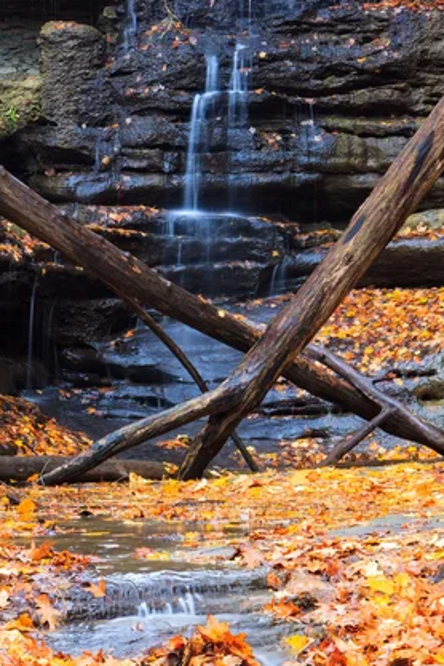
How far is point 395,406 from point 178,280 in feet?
26.4

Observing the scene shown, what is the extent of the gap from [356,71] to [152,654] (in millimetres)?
16888

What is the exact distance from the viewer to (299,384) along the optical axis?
10.5 m

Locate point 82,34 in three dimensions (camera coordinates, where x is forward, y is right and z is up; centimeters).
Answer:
(2022, -260, 556)

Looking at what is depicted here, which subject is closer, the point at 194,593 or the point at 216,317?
the point at 194,593

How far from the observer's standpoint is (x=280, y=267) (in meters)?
18.6

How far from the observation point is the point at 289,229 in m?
19.1

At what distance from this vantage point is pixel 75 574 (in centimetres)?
506

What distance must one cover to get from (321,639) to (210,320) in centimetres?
645

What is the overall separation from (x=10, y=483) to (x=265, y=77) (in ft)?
40.1

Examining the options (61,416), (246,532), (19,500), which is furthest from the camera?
(61,416)

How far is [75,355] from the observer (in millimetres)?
17521

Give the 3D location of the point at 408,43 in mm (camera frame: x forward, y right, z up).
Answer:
(19355, 3343, 5196)

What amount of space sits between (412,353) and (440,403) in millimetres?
1161

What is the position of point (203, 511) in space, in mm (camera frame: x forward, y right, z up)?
(7656, -128, -1253)

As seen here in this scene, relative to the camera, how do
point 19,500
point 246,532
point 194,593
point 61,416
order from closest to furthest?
1. point 194,593
2. point 246,532
3. point 19,500
4. point 61,416

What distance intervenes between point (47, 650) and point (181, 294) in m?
6.73

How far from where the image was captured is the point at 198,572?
5069mm

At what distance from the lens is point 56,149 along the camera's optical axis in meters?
19.6

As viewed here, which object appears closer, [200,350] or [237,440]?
[237,440]

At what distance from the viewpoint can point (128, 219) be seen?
18.6 meters

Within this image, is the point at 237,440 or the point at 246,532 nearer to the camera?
the point at 246,532

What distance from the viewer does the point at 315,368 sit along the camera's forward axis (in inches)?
416
